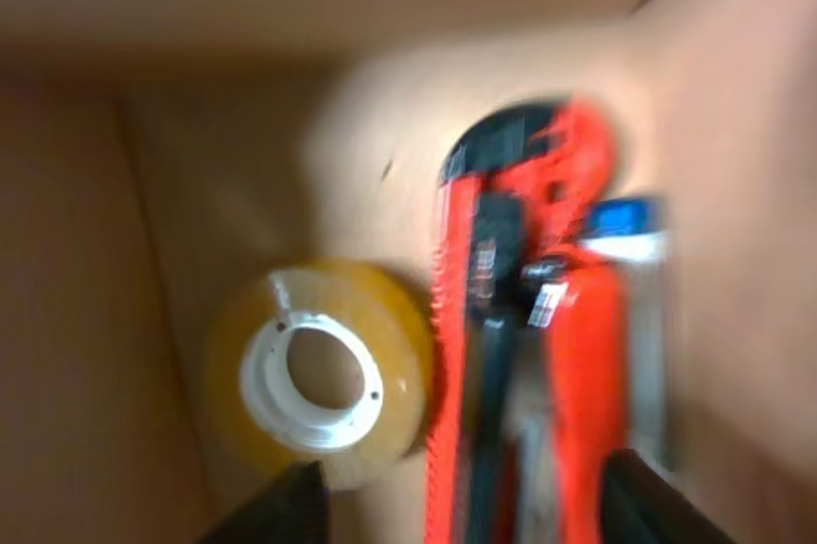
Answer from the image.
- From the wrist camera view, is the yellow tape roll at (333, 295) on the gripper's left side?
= Yes
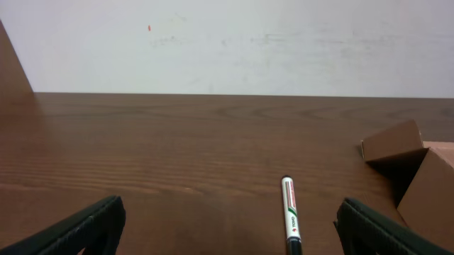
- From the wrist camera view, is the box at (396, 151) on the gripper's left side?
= No
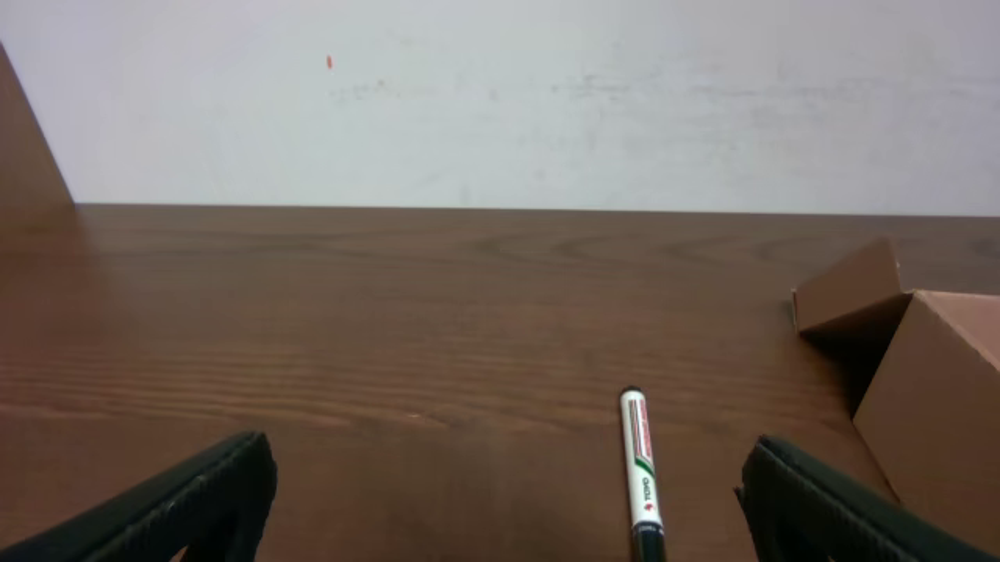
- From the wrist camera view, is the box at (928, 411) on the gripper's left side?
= No
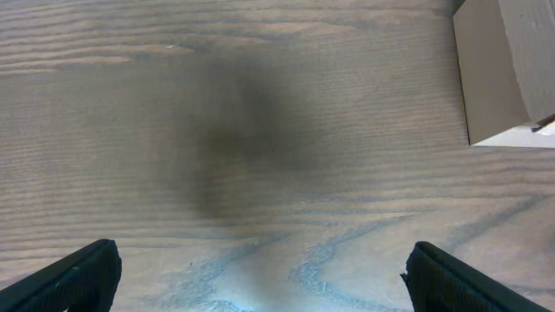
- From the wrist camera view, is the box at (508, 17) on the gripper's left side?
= No
